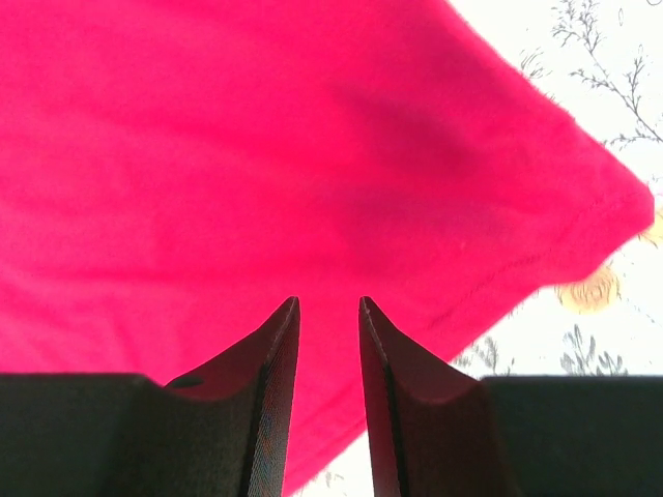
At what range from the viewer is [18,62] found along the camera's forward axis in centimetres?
17.3

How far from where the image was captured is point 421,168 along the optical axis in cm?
17.5

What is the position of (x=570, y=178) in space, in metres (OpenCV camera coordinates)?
(0.101, -0.031, 0.170)

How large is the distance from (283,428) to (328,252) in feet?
0.345

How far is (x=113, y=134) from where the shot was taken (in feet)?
0.596

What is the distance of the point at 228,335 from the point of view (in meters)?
0.223

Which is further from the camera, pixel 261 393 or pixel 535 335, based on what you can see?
pixel 535 335

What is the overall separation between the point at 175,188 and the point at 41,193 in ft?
0.230

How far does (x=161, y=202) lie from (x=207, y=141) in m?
0.040

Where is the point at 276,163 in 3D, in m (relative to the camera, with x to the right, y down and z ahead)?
(-0.025, -0.040, 0.180)

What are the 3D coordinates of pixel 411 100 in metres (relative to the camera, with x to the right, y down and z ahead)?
(0.032, -0.062, 0.165)

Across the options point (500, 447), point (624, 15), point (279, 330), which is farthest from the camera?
point (624, 15)

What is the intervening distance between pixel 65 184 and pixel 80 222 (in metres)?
0.019

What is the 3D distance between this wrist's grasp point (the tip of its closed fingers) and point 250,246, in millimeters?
66

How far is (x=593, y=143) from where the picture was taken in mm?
164

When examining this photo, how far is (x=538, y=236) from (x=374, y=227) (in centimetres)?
7.3

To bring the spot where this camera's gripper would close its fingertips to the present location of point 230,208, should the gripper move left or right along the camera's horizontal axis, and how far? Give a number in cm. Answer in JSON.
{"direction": "left", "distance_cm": 4.6}

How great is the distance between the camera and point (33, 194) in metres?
0.199

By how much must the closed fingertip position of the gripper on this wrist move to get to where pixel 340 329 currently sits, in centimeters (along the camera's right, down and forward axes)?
(0.6, 2.1, 6.4)

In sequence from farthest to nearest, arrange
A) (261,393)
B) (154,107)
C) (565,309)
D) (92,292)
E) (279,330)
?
1. (92,292)
2. (565,309)
3. (154,107)
4. (279,330)
5. (261,393)

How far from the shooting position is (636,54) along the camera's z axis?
0.492 ft

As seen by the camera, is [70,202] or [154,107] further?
[70,202]

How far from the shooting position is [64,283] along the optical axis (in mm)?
220

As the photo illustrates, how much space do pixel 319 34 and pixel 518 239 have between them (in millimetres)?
122

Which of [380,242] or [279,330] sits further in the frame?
[380,242]

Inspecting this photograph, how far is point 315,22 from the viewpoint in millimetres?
155

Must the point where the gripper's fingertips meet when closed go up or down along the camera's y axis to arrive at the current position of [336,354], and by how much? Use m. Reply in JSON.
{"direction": "down", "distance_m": 0.036}
